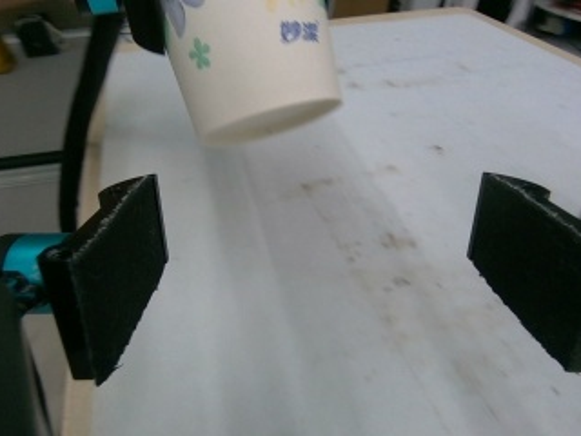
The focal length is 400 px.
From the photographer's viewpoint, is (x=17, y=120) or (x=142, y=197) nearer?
(x=142, y=197)

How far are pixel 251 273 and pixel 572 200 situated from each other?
0.23 m

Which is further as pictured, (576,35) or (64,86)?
(576,35)

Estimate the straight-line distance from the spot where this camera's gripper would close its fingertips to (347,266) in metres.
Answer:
0.12

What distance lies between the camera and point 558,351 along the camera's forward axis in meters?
0.08

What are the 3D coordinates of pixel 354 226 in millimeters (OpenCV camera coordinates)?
(41, 5, 254)

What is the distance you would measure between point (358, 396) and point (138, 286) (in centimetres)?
12.6

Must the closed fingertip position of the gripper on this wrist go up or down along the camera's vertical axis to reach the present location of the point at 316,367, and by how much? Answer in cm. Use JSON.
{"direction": "down", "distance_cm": 6.4}

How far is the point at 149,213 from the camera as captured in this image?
3.74 inches

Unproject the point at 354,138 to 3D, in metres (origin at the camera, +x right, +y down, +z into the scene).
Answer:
(0.054, -0.066, 0.330)

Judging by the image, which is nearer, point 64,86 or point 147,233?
point 147,233

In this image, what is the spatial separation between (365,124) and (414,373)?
0.23m

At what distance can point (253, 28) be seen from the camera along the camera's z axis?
11.4 centimetres

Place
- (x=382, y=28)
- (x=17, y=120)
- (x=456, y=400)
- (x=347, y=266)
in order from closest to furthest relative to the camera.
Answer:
(x=456, y=400)
(x=347, y=266)
(x=382, y=28)
(x=17, y=120)

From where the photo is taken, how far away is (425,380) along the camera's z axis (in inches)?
7.11

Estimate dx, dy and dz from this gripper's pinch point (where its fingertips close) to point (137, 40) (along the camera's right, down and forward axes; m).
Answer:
(-0.061, -0.067, 0.022)

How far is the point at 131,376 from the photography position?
0.18m

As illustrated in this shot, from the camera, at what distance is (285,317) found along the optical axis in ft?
0.68

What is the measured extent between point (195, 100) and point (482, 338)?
0.17 metres

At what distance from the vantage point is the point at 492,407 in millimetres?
172

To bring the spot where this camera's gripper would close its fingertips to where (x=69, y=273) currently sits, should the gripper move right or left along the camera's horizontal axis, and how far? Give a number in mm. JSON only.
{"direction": "left", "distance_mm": 44}

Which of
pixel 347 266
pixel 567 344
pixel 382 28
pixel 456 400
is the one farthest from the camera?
pixel 382 28

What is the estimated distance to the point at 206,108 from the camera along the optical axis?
127 mm

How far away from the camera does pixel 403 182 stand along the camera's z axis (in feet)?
0.94

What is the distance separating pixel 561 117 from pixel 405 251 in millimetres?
239

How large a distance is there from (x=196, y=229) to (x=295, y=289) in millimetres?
78

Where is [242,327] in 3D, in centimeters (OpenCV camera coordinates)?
(-2.5, 5.6, 20.1)
